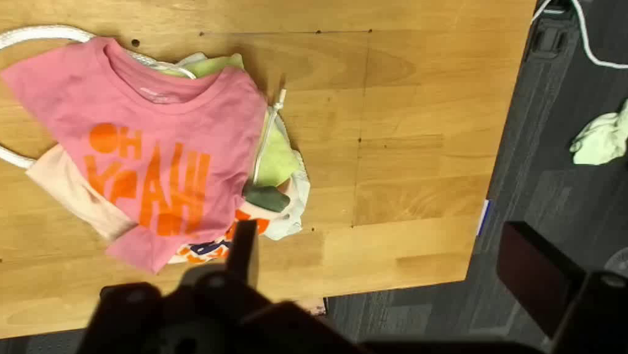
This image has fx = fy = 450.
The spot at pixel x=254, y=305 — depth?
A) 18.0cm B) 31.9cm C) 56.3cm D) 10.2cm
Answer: D
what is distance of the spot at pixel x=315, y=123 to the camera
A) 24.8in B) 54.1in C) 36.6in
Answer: A
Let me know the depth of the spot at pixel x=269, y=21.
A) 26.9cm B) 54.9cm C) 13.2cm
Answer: B
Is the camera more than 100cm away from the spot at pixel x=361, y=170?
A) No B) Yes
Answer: A
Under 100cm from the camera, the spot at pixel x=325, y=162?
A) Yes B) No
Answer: A
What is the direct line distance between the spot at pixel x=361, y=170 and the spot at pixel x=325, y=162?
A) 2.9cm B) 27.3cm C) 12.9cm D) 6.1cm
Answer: D
